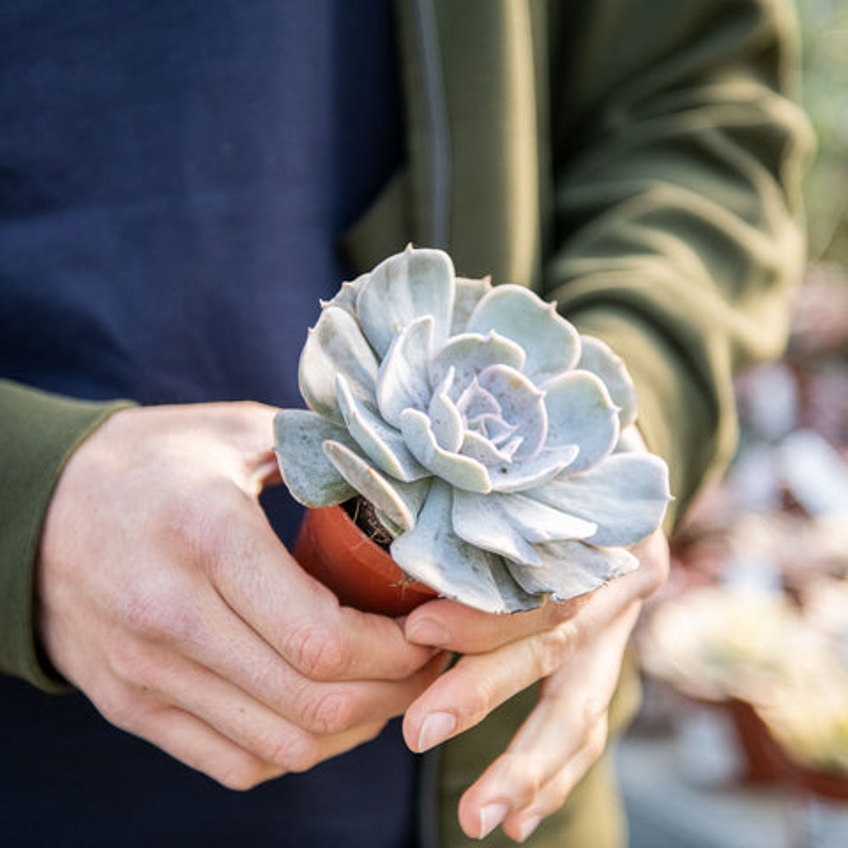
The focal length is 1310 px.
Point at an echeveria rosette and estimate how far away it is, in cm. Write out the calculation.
Pixel: (470, 435)
Edges: (318, 322), (636, 562)
Span in the image = sqrt((636 - 318)**2 + (562 - 322)**2) = 398 px
Physical span ~ 11.7 cm
Distance = focal length * physical span / span in the image = 1310 * 11.7 / 398 = 38.5 cm
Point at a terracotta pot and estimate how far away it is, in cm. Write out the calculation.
Pixel: (355, 564)
Edges: (301, 525), (414, 608)
Span in the image = sqrt((414 - 301)**2 + (608 - 525)**2) = 140 px
Physical span ~ 4.4 cm
Distance = focal length * physical span / span in the image = 1310 * 4.4 / 140 = 41.2 cm
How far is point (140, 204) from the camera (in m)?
0.54
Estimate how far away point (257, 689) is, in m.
0.41
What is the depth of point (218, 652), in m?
0.40
